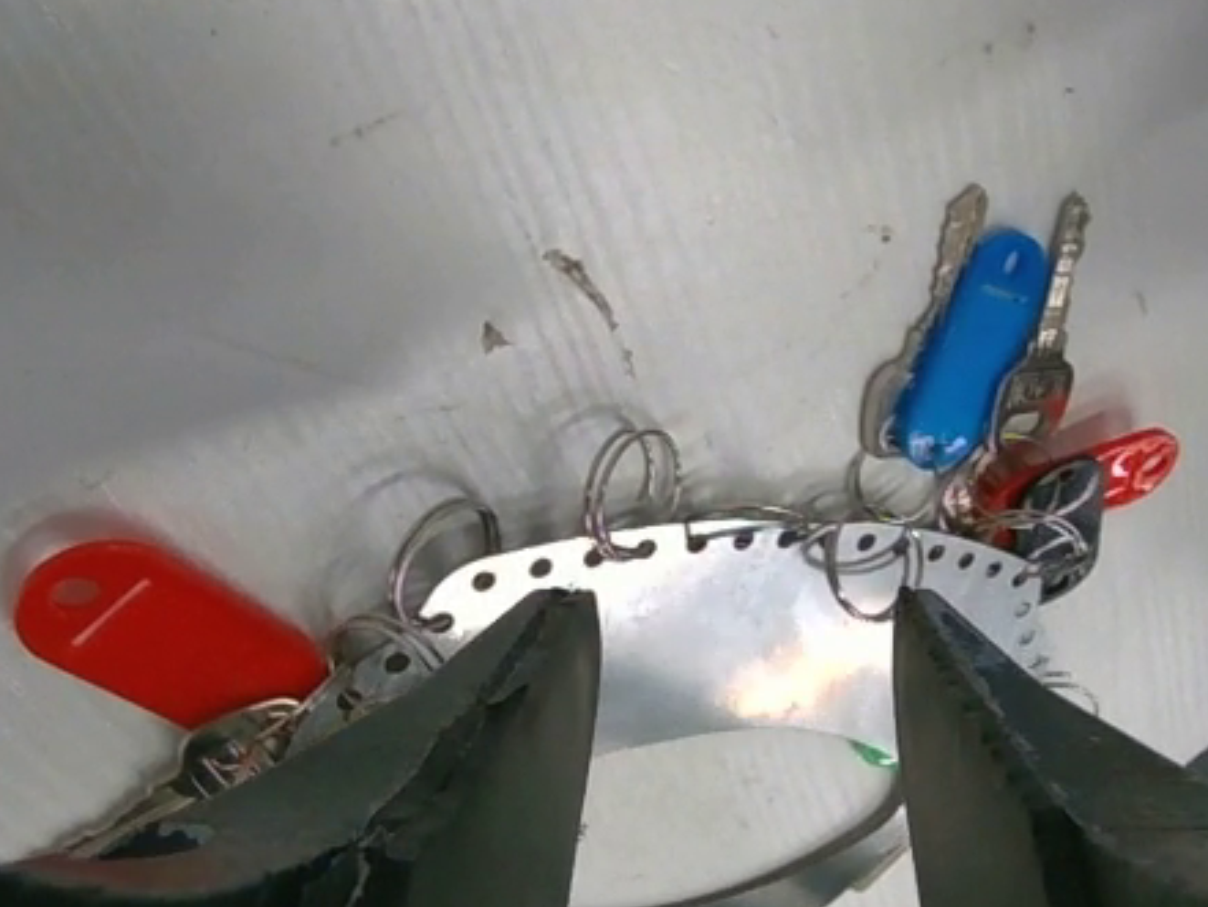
Prompt: To slide the blue-tagged key at (982, 332) horizontally in the image until it touches the red tag at (127, 617), which way does the blue-tagged key at (982, 332) move, right or left?
A: right
B: left
Response: B: left

Prompt: Viewed upside down, would the blue-tagged key at (982, 332) look lower in the photo than the red tag at (127, 617)?
A: yes
B: no
Response: A: yes

Prompt: Suppose a pointer is wrongly resting on the red tag at (127, 617) instead of the blue-tagged key at (982, 332). To fix it, should it slide right or left in the picture?
A: left
B: right
Response: B: right

